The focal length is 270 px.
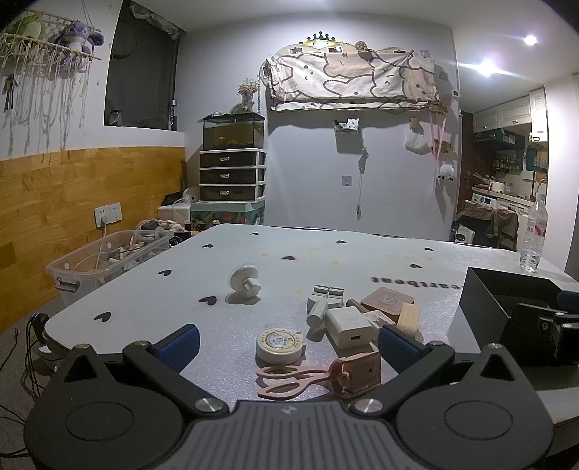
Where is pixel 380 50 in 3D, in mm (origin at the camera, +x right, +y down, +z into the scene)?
(517, -1210, 1111)

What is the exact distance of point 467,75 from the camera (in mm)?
1578

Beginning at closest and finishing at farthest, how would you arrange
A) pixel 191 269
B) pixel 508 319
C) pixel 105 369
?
1. pixel 105 369
2. pixel 508 319
3. pixel 191 269

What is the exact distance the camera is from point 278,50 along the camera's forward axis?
4.042 ft

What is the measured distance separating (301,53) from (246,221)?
1049mm

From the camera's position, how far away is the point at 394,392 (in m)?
0.065

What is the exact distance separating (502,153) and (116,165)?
13.255 feet

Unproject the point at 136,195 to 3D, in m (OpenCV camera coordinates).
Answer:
(-0.779, -0.353, 1.195)

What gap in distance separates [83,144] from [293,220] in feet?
3.942

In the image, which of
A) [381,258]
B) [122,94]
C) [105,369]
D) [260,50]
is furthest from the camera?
[260,50]

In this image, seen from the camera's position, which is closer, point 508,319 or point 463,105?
point 508,319

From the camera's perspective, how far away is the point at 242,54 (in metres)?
1.278

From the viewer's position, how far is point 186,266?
536 mm

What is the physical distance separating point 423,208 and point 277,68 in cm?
117.0

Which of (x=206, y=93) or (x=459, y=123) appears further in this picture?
(x=206, y=93)

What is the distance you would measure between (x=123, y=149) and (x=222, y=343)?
1222mm

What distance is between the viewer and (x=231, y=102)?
4.562 feet

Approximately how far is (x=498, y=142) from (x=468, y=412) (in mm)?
3676

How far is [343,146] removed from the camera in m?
1.383

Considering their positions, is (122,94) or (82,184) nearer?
(82,184)

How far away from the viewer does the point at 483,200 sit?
2.539 meters

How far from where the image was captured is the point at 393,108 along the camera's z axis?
3.982ft

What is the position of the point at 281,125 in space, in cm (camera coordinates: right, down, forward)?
(-4.3, -79.6, 140.8)
